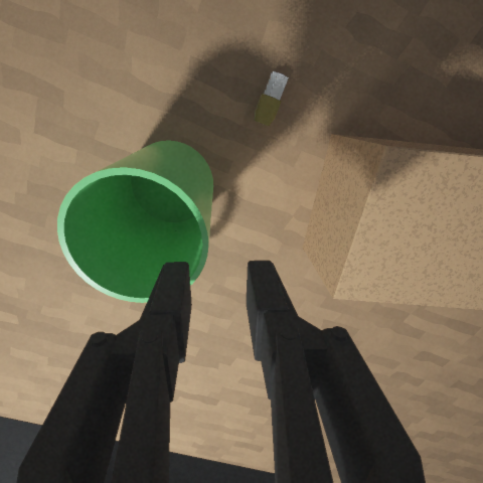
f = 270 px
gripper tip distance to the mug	0.119 m
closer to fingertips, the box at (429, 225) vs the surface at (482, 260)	the box
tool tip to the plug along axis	0.112 m
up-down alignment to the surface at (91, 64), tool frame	0.101 m up
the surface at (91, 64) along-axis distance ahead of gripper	0.127 m
